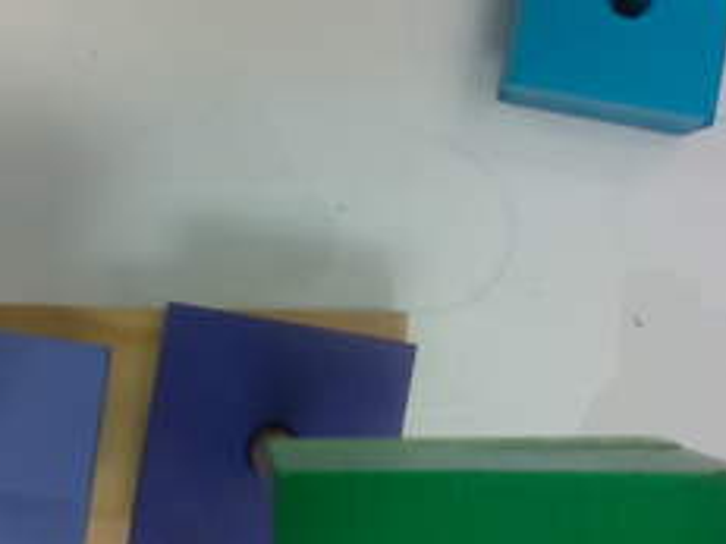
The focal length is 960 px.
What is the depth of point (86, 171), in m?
0.321
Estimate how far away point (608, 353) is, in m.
0.340
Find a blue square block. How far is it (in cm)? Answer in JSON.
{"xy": [620, 61], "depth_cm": 30.9}
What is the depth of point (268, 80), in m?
0.324
